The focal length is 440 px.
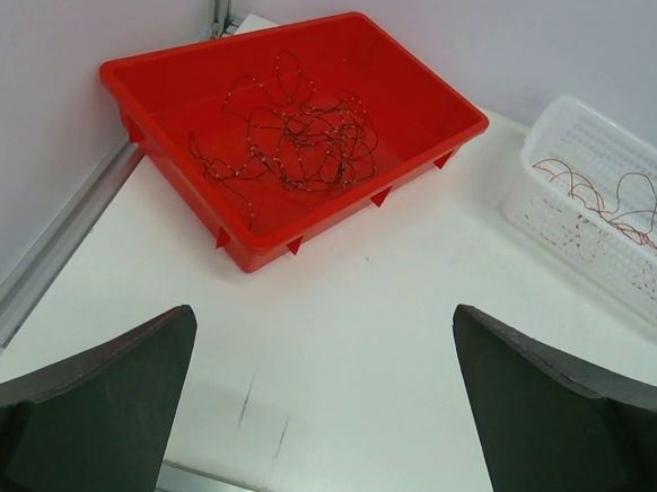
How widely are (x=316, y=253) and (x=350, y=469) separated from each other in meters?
0.23

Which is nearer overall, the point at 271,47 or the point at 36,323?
the point at 36,323

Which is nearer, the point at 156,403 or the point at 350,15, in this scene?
the point at 156,403

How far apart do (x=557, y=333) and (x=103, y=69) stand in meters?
0.62

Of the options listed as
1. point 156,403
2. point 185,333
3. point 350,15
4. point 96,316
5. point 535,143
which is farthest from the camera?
point 350,15

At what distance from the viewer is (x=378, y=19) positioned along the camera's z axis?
0.75 meters

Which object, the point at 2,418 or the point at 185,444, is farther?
the point at 185,444

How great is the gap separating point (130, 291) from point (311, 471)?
24.0 cm

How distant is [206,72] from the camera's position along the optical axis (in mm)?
582

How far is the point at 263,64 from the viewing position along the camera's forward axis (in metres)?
0.65

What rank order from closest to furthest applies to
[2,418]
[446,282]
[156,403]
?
[2,418]
[156,403]
[446,282]

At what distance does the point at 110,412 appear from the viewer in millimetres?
91

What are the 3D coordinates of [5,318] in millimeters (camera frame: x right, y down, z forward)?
(-304, 68, 409)

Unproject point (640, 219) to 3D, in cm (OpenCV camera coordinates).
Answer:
(51.3, -4.3, 72.3)

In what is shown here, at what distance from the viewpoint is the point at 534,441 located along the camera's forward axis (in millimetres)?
90

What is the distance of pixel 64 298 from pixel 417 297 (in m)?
0.37

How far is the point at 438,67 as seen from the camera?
0.78m

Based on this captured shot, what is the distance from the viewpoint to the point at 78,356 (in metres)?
0.10

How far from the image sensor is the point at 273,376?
1.379 ft

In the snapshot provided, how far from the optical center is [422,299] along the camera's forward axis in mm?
521

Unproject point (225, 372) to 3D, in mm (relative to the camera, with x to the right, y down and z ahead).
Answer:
(-97, 119, 409)

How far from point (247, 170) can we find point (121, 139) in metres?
0.17

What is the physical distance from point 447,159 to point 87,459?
624 mm
